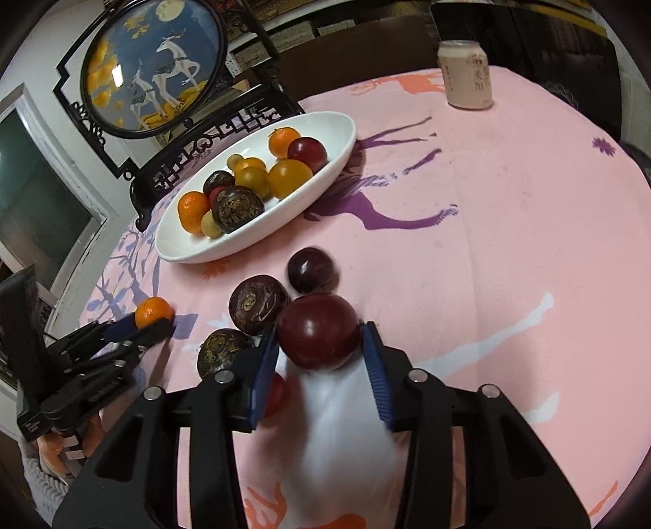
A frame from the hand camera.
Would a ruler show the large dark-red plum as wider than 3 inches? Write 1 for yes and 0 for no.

0

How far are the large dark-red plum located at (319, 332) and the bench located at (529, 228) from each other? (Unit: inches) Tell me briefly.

approx 5.6 inches

